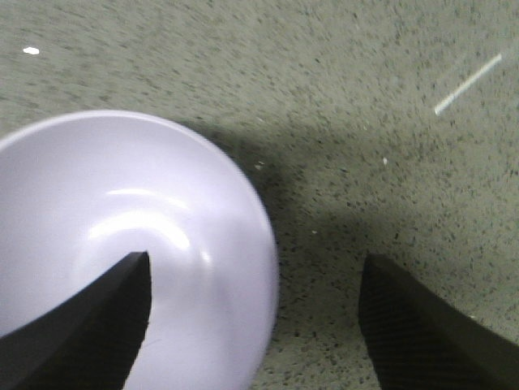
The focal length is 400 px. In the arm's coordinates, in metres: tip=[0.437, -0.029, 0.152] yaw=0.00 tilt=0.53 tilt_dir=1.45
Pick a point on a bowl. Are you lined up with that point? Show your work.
Bowl: at (101, 186)
Spot straight below the gripper: (248, 272)
Error right in the image ≈ -0.068 m
Error up in the image ≈ 0.038 m
Image right, in the arm's axes = (cos(yaw), sin(yaw)) = (cos(0.00), sin(0.00)) = (1.000, 0.000)
Image up, in the arm's axes = (-sin(yaw), cos(yaw)) = (0.000, 1.000)
Move = error right × image right + error up × image up = -0.068 × (1.000, 0.000) + 0.038 × (0.000, 1.000) = (-0.068, 0.038) m
New position = tip + move = (0.437, -0.029) + (-0.068, 0.038) = (0.369, 0.009) m
Distance to move = √((-0.068)² + 0.038²) = 0.078 m
Lined up (within 0.02 m)? 0.078 ≥ 0.02, so no
